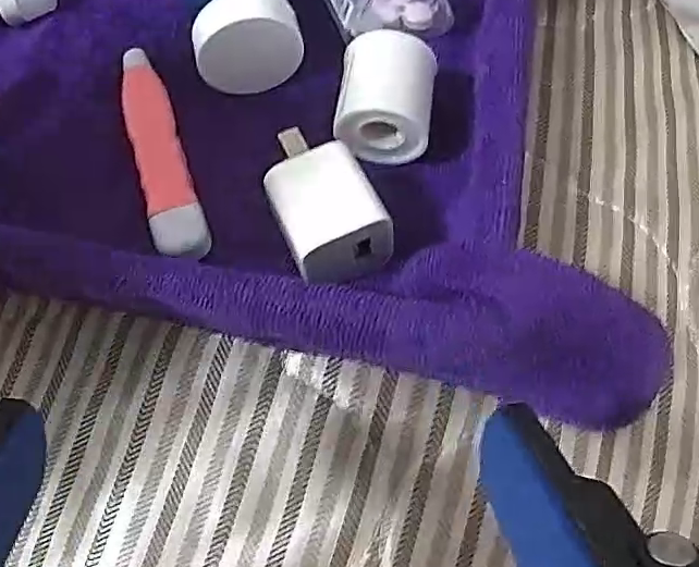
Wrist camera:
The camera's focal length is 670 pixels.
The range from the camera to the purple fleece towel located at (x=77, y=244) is 16.4 cm.
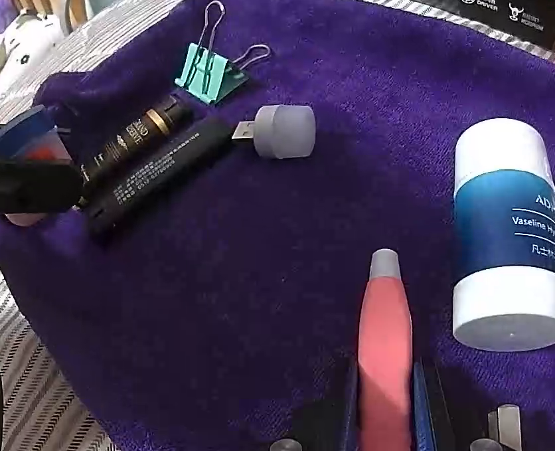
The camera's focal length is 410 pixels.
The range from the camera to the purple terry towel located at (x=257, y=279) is 15.1 cm.
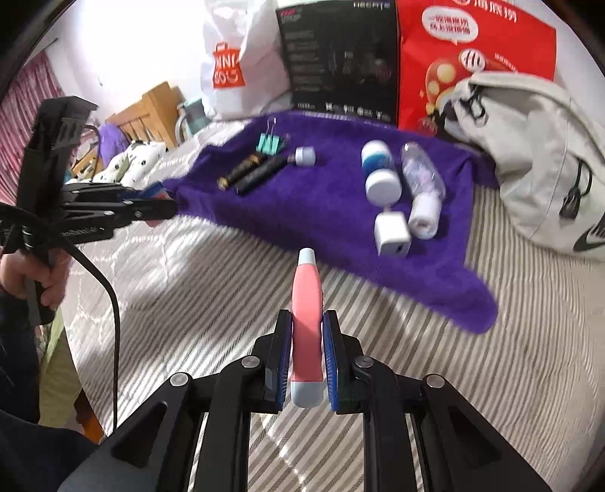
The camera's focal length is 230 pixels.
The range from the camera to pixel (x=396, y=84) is 26.8 cm.
